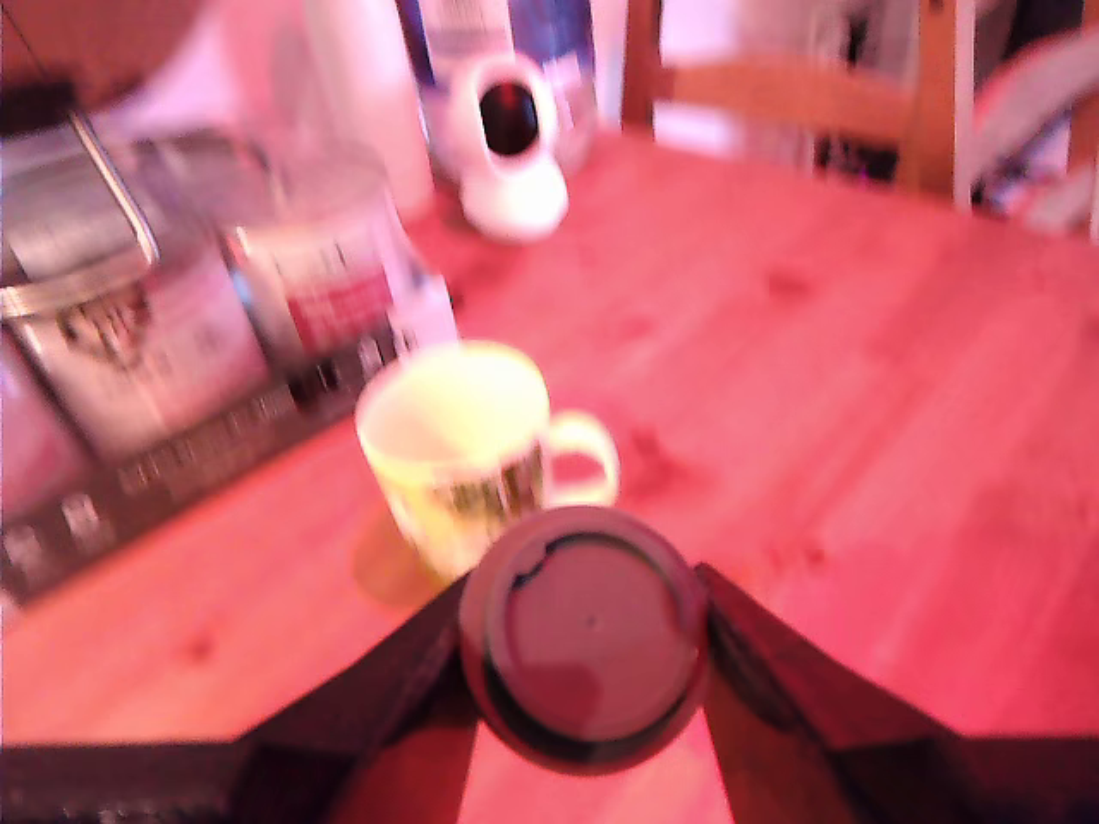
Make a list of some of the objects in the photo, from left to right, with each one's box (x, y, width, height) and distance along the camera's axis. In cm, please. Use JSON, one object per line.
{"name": "glass jar", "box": [0, 156, 268, 304], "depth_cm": 35.5}
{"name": "white labeled canister", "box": [218, 153, 196, 213], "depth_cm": 39.6}
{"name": "white bottle", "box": [304, 0, 130, 220], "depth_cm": 58.1}
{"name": "yellow mug", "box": [355, 342, 265, 237], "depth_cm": 38.8}
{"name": "white security camera", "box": [448, 53, 120, 189], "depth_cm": 56.8}
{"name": "wooden chair", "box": [622, 0, 353, 206], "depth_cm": 60.9}
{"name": "wooden chair", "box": [970, 0, 129, 242], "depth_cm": 70.3}

